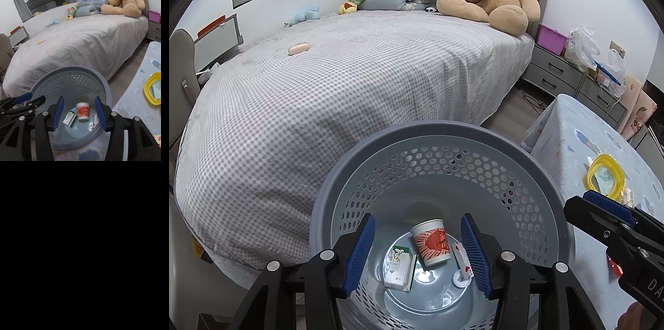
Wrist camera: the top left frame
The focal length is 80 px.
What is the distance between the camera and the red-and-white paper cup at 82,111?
Approx. 14.4 inches
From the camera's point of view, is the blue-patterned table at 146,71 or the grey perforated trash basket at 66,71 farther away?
The grey perforated trash basket
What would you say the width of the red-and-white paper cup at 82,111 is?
Approx. 2.4 inches
